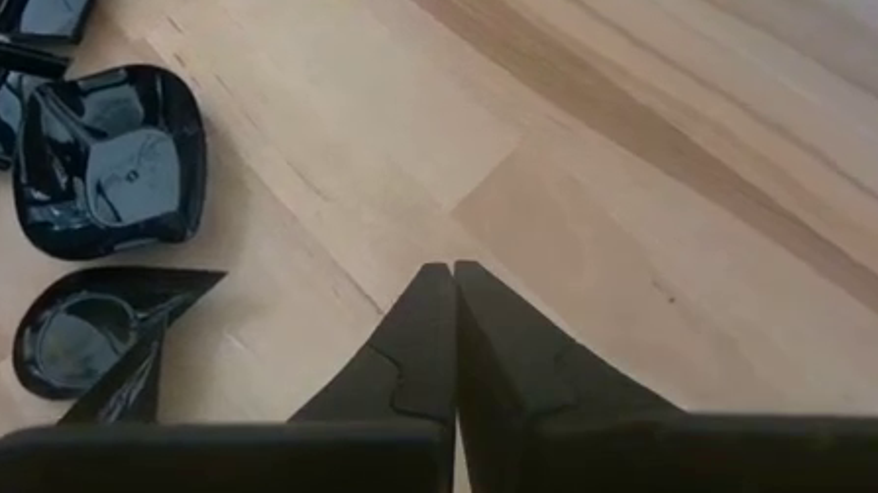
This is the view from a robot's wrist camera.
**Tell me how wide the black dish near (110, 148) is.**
8.2 centimetres

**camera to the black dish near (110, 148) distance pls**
27.0 centimetres

